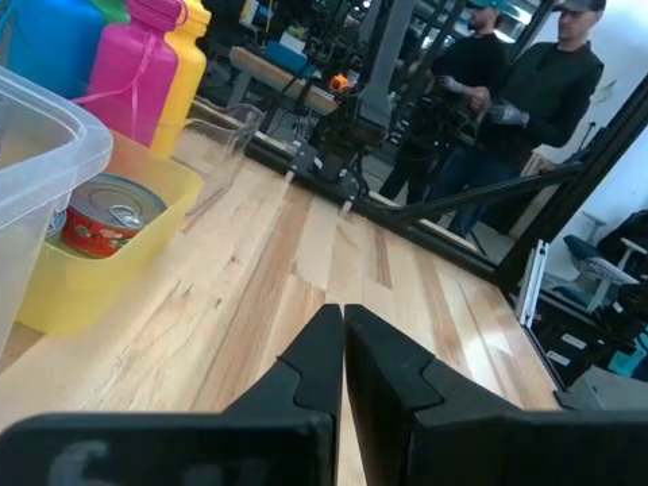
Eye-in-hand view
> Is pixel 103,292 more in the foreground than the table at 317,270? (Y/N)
Y.
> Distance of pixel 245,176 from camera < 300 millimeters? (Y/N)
N.
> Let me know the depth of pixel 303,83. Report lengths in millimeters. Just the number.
2023
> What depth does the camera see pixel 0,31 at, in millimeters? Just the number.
392
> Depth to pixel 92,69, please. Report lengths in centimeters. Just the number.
41.5
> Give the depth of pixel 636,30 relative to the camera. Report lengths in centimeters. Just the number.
442.2
